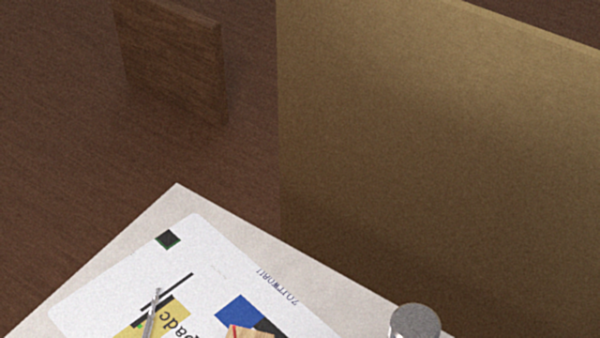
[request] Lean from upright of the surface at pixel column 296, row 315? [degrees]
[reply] 90 degrees.
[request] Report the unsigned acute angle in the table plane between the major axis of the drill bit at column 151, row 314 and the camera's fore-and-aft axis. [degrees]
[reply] 5 degrees.
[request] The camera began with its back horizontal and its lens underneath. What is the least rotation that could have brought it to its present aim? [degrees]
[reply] 44 degrees.
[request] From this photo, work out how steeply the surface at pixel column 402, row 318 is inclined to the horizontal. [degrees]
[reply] 0 degrees.
